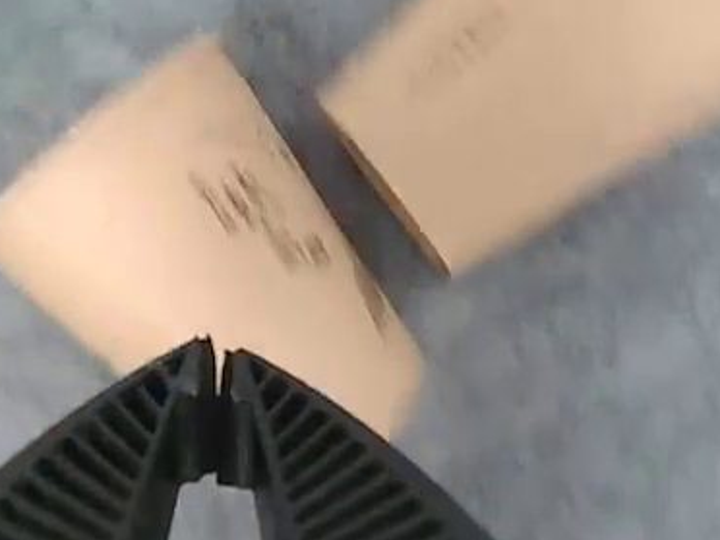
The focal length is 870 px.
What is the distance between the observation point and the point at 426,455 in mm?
246

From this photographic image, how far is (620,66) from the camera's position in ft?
0.637

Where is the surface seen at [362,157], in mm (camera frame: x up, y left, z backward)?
(26, -1, -205)

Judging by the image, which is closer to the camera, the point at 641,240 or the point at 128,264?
the point at 128,264

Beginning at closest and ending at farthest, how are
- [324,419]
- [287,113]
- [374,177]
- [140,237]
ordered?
[324,419]
[140,237]
[374,177]
[287,113]

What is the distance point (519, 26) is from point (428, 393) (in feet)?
0.340

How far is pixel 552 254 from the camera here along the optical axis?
250mm

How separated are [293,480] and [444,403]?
0.147 metres

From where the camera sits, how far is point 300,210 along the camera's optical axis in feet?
0.620

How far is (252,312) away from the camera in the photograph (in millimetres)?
178

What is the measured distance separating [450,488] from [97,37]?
0.522 feet

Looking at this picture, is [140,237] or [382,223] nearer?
[140,237]

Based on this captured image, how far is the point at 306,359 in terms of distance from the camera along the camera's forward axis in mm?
184

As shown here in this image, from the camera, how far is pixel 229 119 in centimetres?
18.1

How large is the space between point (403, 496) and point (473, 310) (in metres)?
0.152

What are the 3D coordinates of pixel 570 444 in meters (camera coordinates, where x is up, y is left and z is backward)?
(-0.048, -0.058, -0.250)

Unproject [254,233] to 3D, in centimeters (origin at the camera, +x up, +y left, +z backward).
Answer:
(0.8, 2.2, -17.8)

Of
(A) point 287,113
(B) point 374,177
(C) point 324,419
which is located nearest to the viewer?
(C) point 324,419

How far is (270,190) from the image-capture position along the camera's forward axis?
0.600 feet

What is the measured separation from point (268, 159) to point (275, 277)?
2.6cm

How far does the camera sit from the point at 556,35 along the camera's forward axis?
19.2cm

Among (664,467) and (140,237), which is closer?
(140,237)

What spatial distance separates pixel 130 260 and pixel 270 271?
0.094 feet
